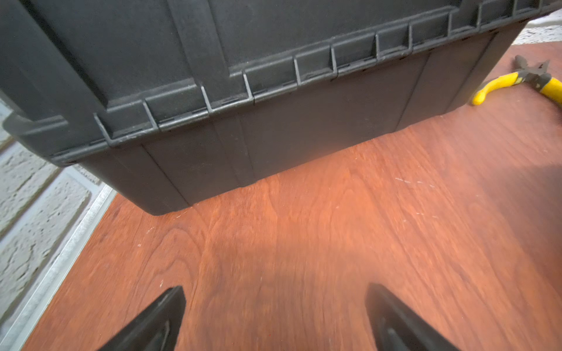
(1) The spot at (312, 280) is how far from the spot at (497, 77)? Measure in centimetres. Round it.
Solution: 38 centimetres
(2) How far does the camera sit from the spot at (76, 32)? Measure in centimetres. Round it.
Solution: 9 centimetres
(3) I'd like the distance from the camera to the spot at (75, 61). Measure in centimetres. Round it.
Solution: 9 centimetres
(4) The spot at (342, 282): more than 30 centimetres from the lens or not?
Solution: no
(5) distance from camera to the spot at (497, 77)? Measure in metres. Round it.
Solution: 0.28 metres
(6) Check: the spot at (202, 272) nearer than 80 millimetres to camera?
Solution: no
